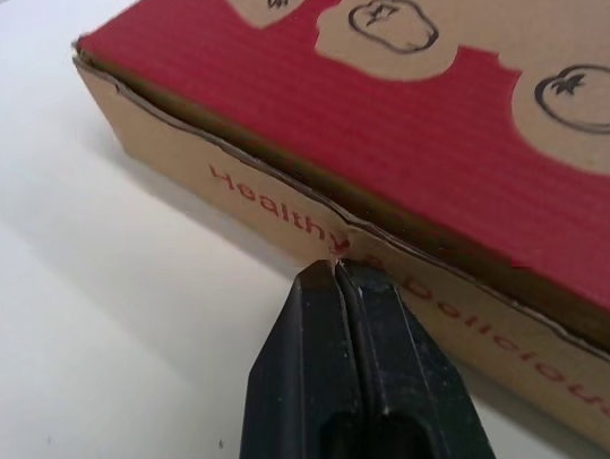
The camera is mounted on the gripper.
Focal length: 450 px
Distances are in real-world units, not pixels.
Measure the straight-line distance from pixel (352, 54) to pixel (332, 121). About 23 mm
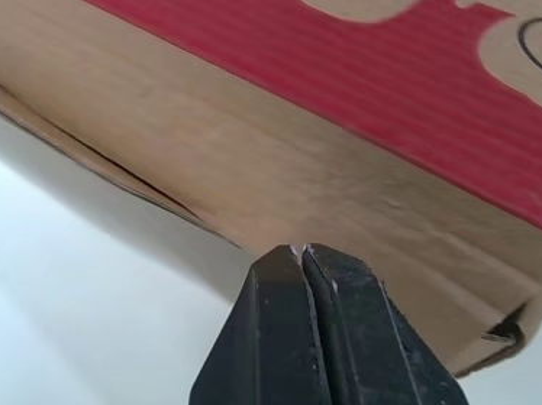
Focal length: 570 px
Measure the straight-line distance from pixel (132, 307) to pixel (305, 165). About 79 mm
